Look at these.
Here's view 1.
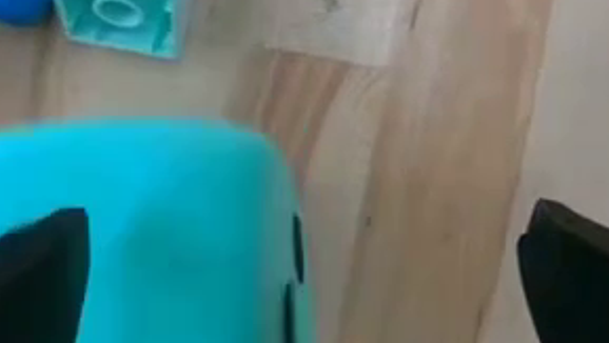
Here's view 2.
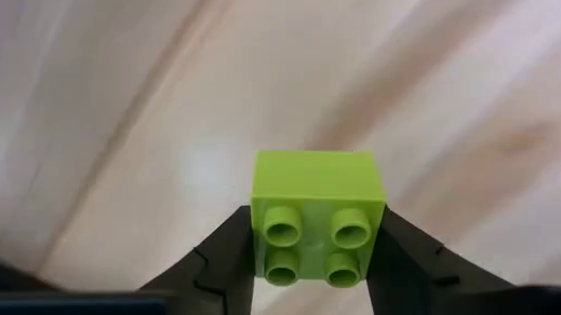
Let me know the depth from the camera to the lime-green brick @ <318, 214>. 8.3 cm
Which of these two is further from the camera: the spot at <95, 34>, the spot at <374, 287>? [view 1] The spot at <374, 287>
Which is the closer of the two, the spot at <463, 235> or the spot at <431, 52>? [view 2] The spot at <431, 52>
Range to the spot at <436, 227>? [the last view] 14.9 cm
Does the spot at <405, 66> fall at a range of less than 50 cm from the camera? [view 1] Yes
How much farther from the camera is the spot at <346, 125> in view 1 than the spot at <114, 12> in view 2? 9.3 cm
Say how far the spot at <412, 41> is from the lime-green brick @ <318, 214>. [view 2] 6.7 cm
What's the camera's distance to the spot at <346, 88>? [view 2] 11.9 cm
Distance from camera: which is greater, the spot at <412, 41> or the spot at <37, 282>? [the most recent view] The spot at <37, 282>
